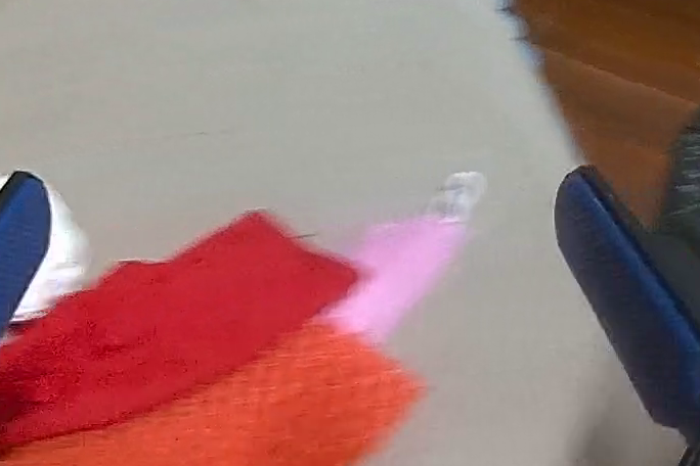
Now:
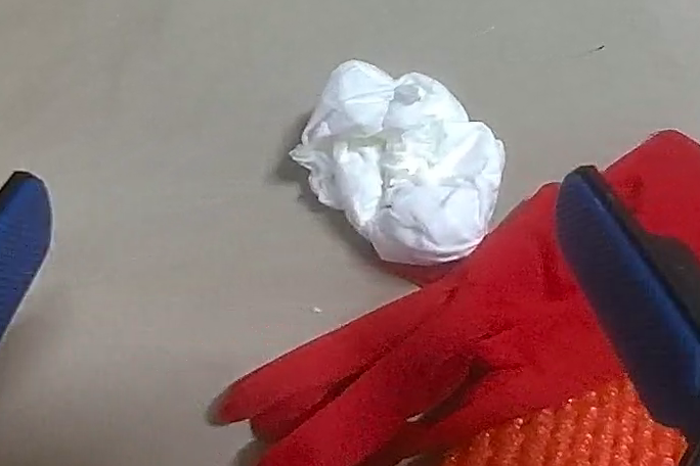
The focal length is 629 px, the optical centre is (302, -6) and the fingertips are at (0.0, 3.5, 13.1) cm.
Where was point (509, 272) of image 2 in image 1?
[58, 334]
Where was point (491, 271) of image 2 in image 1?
[43, 334]
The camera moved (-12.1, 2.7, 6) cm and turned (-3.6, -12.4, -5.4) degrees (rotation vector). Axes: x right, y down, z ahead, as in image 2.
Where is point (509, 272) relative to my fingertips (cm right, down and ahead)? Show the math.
Match in image 1: (58, 334)
Lens distortion: too large to triangulate
Depth: about 16.8 cm
Right of the camera: about 6.2 cm
Down from the camera: about 8.3 cm
From the fingertips = (right, down, depth) - fingertips = (6.2, 8.3, 16.8) - (0.0, 3.5, 13.1) = (6.2, 4.8, 3.7) cm
Is that point where the fingertips would close? no
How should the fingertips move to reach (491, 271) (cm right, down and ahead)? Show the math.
Match in image 1: (43, 334)
Lens distortion: too large to triangulate
Depth: about 16.9 cm
Right of the camera: about 5.7 cm
Down from the camera: about 8.3 cm
From the fingertips = (right, down, depth) - fingertips = (5.7, 8.3, 16.9) - (0.0, 3.5, 13.1) = (5.7, 4.8, 3.8) cm
Is that point where the fingertips would close? no
